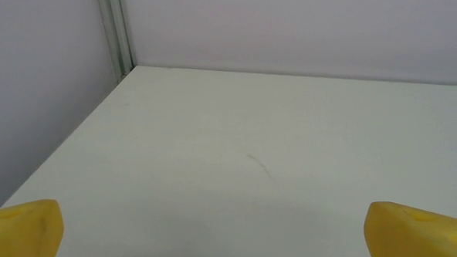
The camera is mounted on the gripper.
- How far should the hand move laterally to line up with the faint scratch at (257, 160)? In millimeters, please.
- Right 48 millimeters
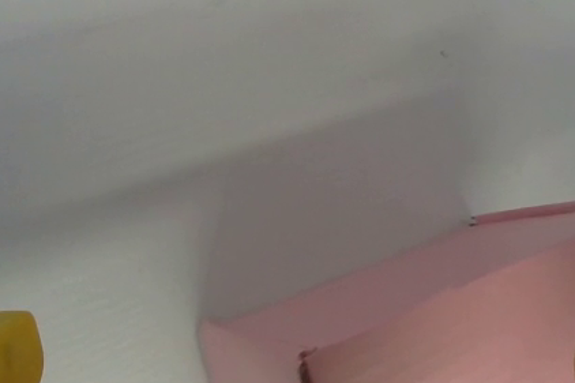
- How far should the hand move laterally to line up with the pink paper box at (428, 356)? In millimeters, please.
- Right 31 millimeters
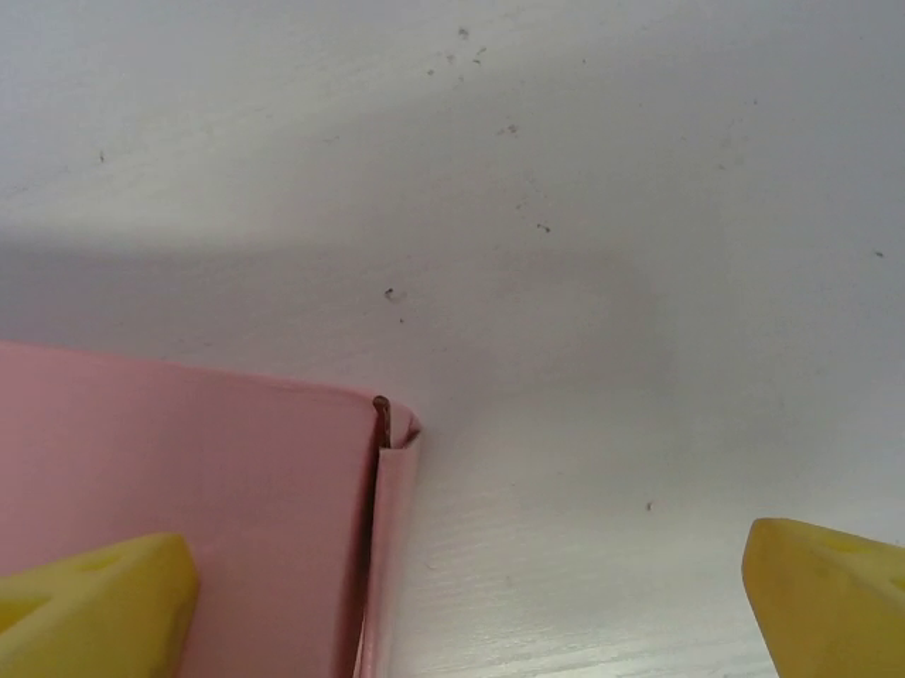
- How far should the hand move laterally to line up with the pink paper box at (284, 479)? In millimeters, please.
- Left 34 millimeters
